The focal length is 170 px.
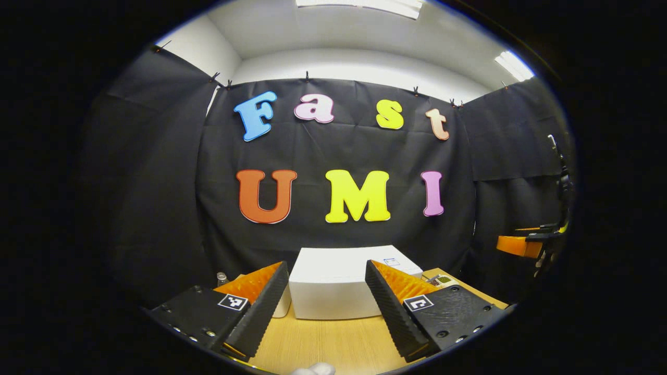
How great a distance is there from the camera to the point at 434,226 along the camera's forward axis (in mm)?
817

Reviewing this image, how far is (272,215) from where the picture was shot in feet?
2.406

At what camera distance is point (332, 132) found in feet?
2.634

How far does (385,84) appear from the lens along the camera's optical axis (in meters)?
0.864

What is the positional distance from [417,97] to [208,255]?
5.659 ft

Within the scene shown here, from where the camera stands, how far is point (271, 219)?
2.399ft

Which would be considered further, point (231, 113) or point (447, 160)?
point (447, 160)

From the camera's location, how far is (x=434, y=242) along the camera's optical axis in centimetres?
80.7

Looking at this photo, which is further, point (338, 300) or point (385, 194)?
point (385, 194)

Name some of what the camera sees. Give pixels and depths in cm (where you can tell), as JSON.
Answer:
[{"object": "wooden table", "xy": [333, 344]}, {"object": "white microwave", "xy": [328, 284], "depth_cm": 36.9}, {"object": "sectioned dish", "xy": [443, 281], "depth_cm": 54.0}]

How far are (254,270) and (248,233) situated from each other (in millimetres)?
227

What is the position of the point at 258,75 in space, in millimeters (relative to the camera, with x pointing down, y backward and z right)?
(-864, -769, -489)

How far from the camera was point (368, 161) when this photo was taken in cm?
81.7

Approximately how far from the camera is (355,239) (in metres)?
0.779

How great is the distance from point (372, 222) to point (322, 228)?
0.816 feet

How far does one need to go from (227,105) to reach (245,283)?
41.95 inches

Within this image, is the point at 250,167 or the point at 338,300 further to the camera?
the point at 250,167

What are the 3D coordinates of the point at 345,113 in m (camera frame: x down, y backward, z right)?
(-0.473, -0.816, 0.072)
